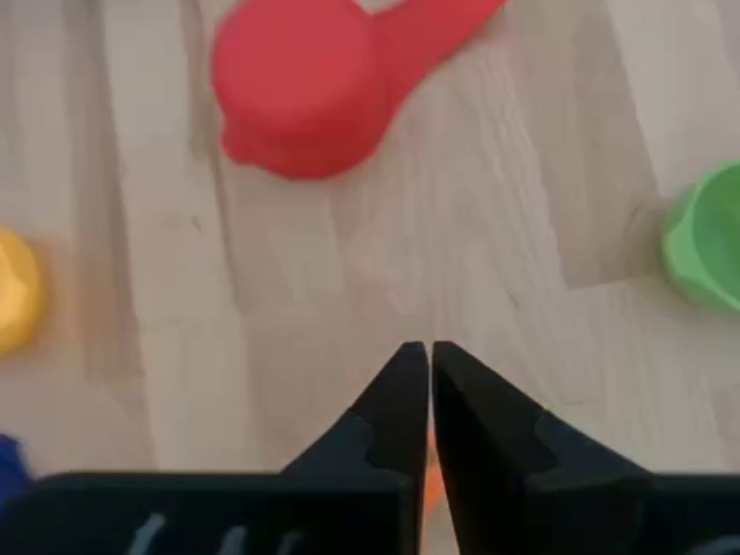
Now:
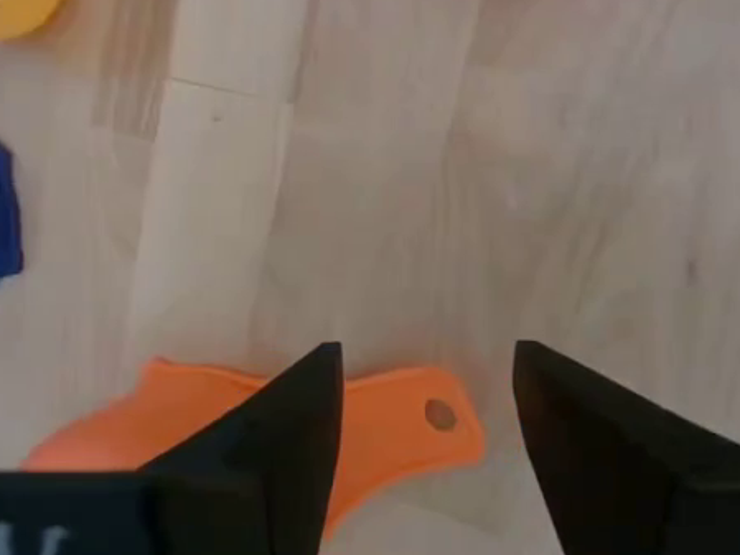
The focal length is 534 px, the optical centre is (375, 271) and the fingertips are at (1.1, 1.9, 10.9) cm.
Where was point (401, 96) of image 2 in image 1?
[307, 275]
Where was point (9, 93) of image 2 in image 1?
[5, 395]
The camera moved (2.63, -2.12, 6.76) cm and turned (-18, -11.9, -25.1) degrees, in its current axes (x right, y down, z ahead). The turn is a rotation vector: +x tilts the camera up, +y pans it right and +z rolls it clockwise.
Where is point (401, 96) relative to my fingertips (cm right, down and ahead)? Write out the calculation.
Match in image 1: (307, 275)
Lens distortion: small
Corrected for the turn = (307, 275) rotated by (18, 11.9, 25.1) degrees = (458, 101)
Disparity in x = 458 - 401 = 57 px
Pixels from centre = 458 - 375 = 83 px
Depth = (focal length * move right - pixels from centre * move ahead) / disparity = (534 * 2.63 - 83 * 6.76) / 57 = (1404.42 - 561.08) / 57 = 843.34 / 57 = 14.8 cm
Right of the camera = (x - centre x) * depth / focal length = (401 - 375) * 14.8 / 534 = 0.7 cm
Down from the camera = (y - centre y) * depth / focal length = (96 - 271) * 14.8 / 534 = -4.9 cm
From the fingertips = (right, down, depth) - fingertips = (0.7, -4.9, 14.8) - (1.1, 1.9, 10.9) = (-0.4, -6.8, 3.9) cm
Between the fingers? no
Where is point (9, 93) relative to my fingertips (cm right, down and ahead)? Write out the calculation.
Match in image 1: (5, 395)
Lens distortion: small
Corrected for the turn = (5, 395) rotated by (18, 11.9, 25.1) degrees = (162, 95)
Disparity in x = 162 - 9 = 153 px
Pixels from centre = 162 - 375 = -213 px
Depth = (focal length * move right - pixels from centre * move ahead) / disparity = (534 * 2.63 - (-213) * 6.76) / 153 = (1404.42 - (-1439.88)) / 153 = 2844.3 / 153 = 18.6 cm
Right of the camera ≈ -12.9 cm
Down from the camera ≈ -6.3 cm
From the fingertips = (right, down, depth) - fingertips = (-12.9, -6.3, 18.6) - (1.1, 1.9, 10.9) = (-14.0, -8.2, 7.7) cm
Between the fingers? no
